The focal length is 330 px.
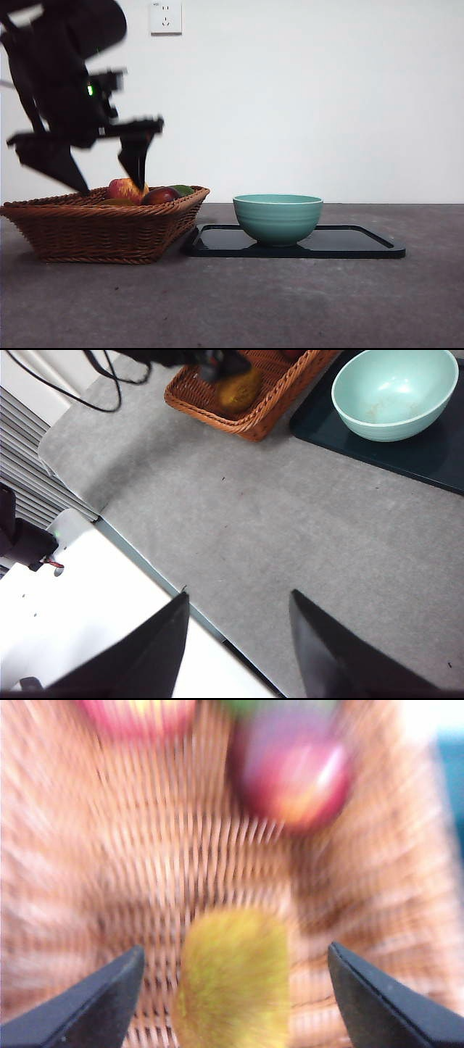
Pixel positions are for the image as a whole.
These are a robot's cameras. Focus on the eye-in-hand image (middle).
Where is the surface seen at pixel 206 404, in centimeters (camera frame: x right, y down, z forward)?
(-4.9, -19.1, 52.4)

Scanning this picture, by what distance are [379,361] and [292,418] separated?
0.120 metres

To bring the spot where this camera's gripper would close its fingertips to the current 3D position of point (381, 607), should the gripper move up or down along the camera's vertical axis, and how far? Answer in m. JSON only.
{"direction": "down", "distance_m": 0.048}

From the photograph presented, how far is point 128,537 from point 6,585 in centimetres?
24.3

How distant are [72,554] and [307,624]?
492 millimetres

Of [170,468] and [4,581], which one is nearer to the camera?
[170,468]

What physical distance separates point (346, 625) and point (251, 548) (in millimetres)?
132

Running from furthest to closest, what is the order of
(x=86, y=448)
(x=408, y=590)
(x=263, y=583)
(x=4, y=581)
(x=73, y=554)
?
1. (x=86, y=448)
2. (x=4, y=581)
3. (x=73, y=554)
4. (x=263, y=583)
5. (x=408, y=590)

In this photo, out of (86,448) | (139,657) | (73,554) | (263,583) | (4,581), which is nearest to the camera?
(139,657)

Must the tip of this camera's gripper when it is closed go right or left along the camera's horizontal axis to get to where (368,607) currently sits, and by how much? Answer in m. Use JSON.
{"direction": "right", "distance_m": 0.120}

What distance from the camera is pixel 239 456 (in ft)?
1.504

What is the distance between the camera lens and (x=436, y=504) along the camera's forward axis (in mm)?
323

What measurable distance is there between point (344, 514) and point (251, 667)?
18.8 cm

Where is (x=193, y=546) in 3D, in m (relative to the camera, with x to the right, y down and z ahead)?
(-0.057, 0.030, 0.420)

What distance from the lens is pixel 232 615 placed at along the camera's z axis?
35.7cm

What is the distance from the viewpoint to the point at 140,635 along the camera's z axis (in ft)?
0.289

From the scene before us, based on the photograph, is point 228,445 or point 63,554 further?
point 63,554

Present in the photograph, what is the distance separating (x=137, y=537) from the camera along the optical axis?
0.467m

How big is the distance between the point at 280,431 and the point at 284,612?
0.245 meters

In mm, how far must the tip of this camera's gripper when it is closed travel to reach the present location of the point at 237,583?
251

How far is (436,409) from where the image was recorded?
11.67 inches

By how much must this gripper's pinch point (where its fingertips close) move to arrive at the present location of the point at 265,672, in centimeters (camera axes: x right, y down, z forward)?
(2.6, 11.5, 19.4)

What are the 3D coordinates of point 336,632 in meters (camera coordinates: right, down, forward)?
(0.027, 0.030, 0.089)

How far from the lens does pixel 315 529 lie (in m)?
0.362

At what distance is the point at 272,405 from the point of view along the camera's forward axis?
1.310 ft

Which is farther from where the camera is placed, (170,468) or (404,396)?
(170,468)

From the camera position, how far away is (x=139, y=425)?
59.0 centimetres
